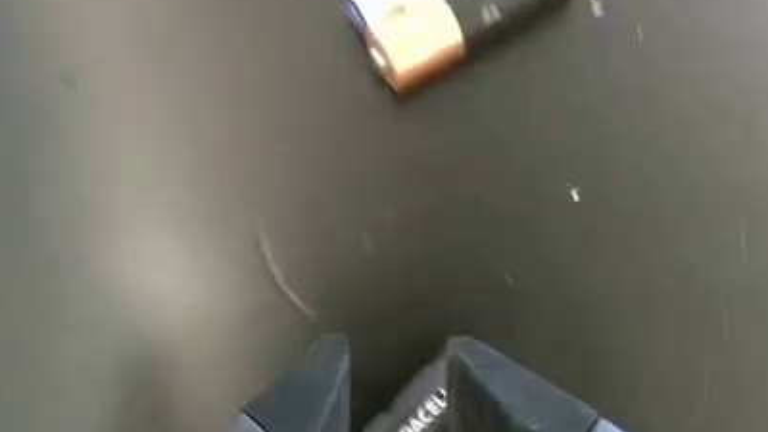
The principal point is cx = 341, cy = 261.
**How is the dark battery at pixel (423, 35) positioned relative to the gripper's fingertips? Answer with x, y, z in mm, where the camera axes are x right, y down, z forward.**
[6, -63, 11]

